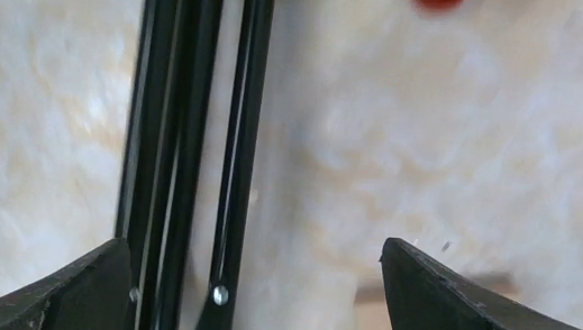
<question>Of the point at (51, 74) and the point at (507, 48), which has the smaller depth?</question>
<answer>the point at (507, 48)</answer>
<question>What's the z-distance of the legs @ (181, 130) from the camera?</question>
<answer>8.0 inches</answer>
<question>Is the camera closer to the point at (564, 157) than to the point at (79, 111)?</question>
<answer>yes</answer>
